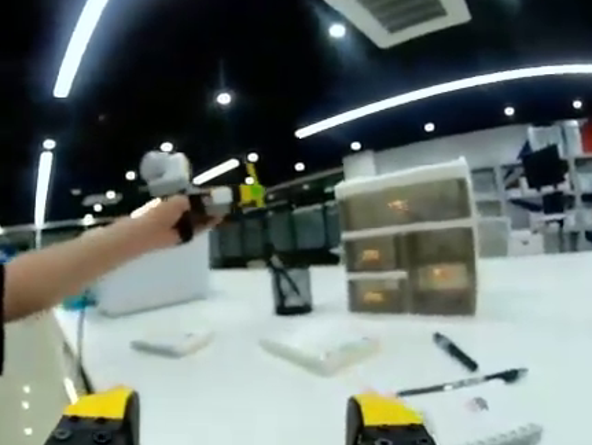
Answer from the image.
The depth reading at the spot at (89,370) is 29.1 cm.
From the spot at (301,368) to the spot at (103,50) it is 298.3 cm.
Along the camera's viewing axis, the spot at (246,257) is 596.7 cm out.
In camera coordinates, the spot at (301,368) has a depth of 29.6 cm.
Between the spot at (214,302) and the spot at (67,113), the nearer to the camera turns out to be the spot at (214,302).
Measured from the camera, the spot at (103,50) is 192.4 cm away.
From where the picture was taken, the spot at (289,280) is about 54.5 cm away.
